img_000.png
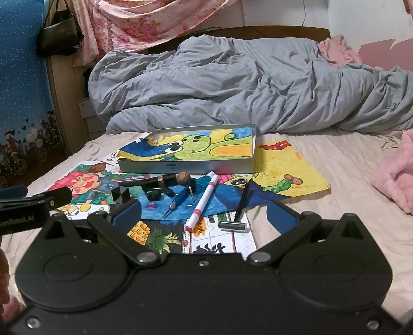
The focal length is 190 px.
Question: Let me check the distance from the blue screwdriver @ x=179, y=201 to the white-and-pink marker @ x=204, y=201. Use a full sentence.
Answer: The distance from the blue screwdriver @ x=179, y=201 to the white-and-pink marker @ x=204, y=201 is 0.053 metres.

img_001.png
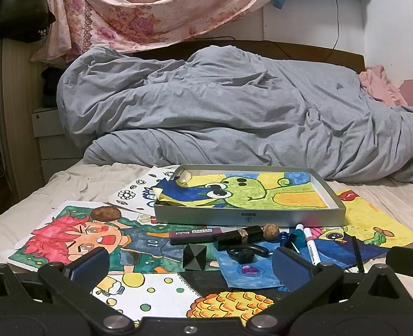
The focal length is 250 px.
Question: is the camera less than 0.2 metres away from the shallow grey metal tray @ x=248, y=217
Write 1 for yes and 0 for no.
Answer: 0

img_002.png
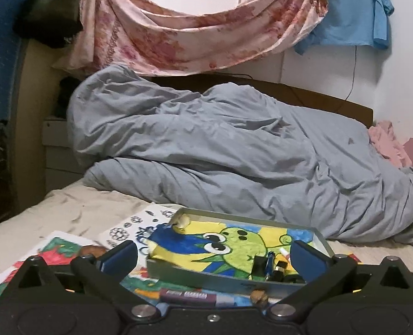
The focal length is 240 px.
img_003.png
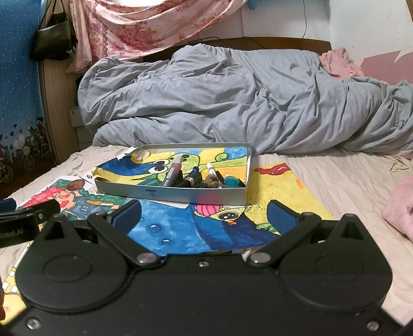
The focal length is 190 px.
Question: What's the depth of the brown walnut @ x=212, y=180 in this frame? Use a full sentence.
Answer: From the viewpoint of this photo, the brown walnut @ x=212, y=180 is 0.365 metres away.

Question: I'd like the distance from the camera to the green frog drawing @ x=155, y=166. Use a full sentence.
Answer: The estimated depth of the green frog drawing @ x=155, y=166 from the camera is 0.537 metres.

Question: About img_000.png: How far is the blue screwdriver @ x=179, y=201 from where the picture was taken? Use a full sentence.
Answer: The estimated depth of the blue screwdriver @ x=179, y=201 from the camera is 0.347 metres.

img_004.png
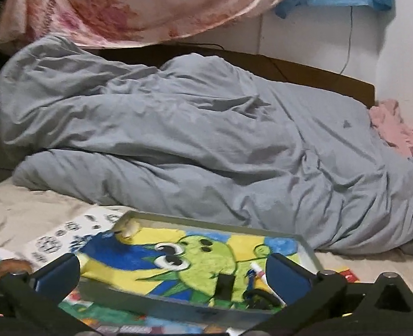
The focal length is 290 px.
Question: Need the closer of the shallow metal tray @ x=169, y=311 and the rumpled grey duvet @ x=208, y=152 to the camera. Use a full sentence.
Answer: In the depth comparison of the shallow metal tray @ x=169, y=311 and the rumpled grey duvet @ x=208, y=152, the closer one is the shallow metal tray.

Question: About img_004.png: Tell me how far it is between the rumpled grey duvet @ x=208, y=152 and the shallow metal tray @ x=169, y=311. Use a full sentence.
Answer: The shallow metal tray @ x=169, y=311 lies at a distance from the rumpled grey duvet @ x=208, y=152 of about 0.377 metres.

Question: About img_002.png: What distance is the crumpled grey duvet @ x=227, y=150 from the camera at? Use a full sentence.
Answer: Looking through the camera, the crumpled grey duvet @ x=227, y=150 is about 0.666 metres away.

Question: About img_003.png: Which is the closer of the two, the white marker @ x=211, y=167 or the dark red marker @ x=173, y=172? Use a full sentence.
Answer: Weighing the white marker @ x=211, y=167 against the dark red marker @ x=173, y=172 for camera distance, the nearer is the dark red marker.

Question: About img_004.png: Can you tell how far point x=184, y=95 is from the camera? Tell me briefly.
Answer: Along the camera's viewing axis, point x=184, y=95 is 0.760 metres out.

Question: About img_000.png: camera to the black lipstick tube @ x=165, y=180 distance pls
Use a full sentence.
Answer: Seen from the camera, the black lipstick tube @ x=165, y=180 lies at a depth of 0.398 metres.

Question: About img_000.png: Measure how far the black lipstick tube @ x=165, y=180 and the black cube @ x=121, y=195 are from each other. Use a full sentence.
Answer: Taking depth into account, the black lipstick tube @ x=165, y=180 and the black cube @ x=121, y=195 are 0.100 metres apart.

